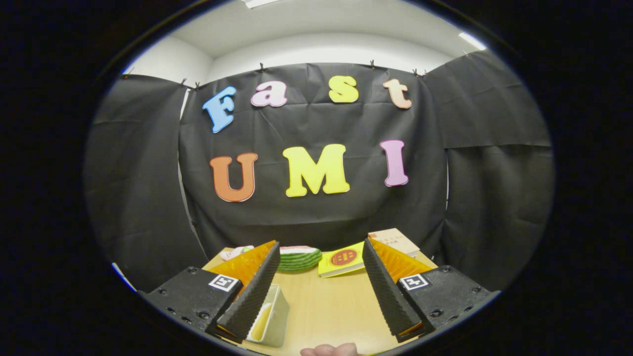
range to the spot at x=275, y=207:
95 cm
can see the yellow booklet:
yep
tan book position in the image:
x=395, y=240
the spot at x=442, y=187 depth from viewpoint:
98 cm
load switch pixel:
not in the image
